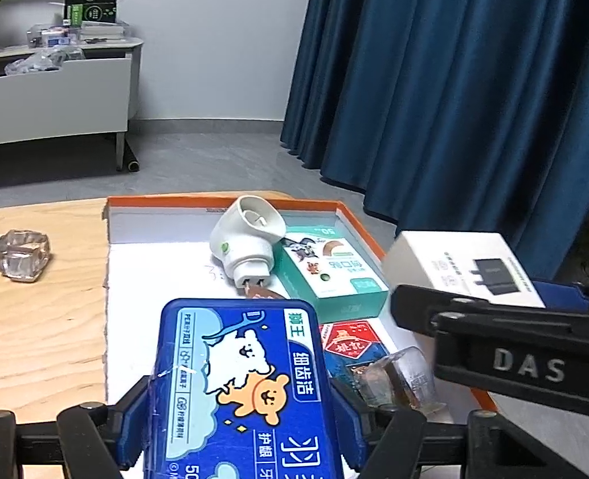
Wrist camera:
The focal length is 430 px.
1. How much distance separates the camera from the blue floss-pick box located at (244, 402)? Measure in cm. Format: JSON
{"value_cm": 12.2}
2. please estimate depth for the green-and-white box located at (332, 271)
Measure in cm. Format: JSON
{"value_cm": 35.2}
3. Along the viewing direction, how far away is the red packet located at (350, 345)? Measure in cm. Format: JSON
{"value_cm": 29.6}
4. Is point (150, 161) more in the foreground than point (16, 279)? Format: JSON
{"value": false}
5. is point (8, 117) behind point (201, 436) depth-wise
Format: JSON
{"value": true}
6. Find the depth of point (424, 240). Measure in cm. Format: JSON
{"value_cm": 18.8}
